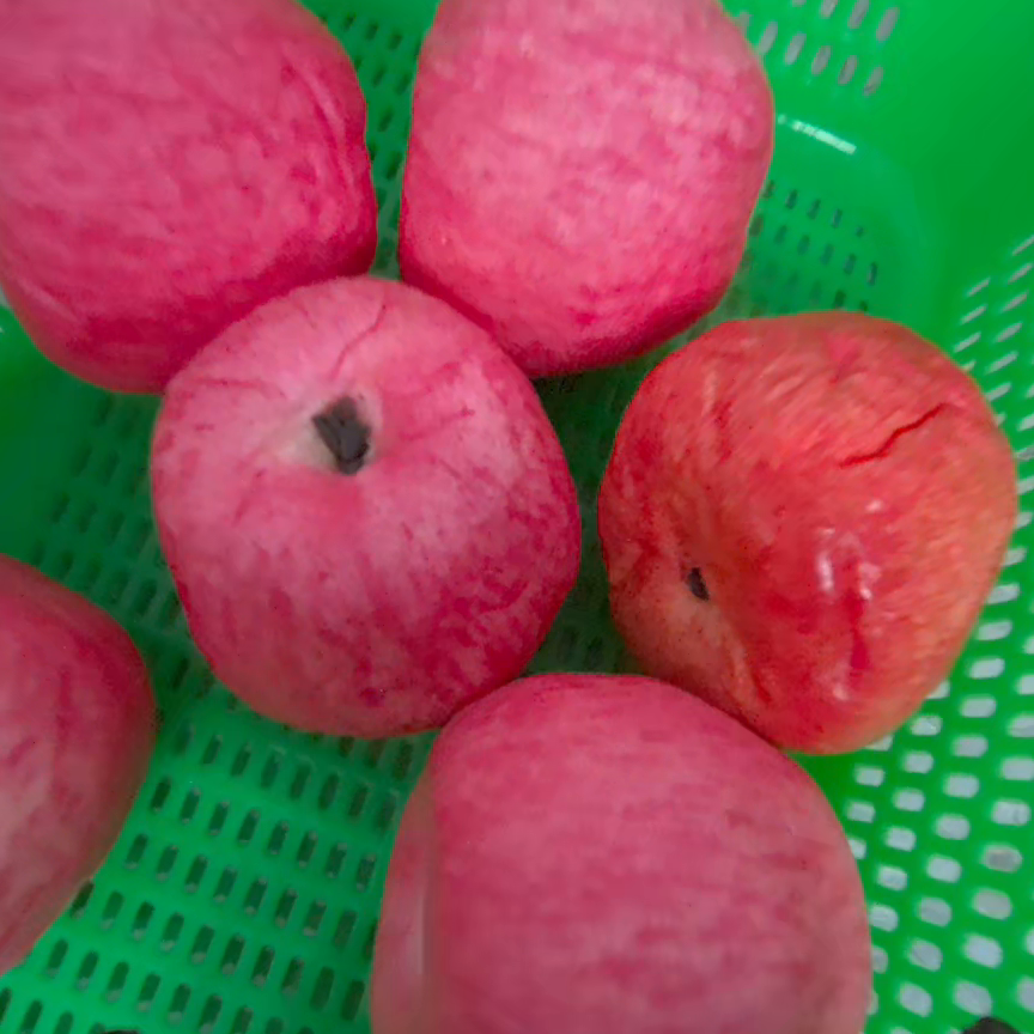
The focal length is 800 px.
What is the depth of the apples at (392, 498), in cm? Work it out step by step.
Actual size ≈ 6.7 cm
Edges: (172, 576), (558, 441)
Size in the image = √((558 - 172)² + (576 - 441)²) = 409 px
Depth = focal length × actual size / size in the image = 800 × 6.7 / 409 = 13.1 cm
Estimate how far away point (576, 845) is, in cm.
10.7
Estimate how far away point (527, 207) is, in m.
0.136
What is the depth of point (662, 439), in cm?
13.7
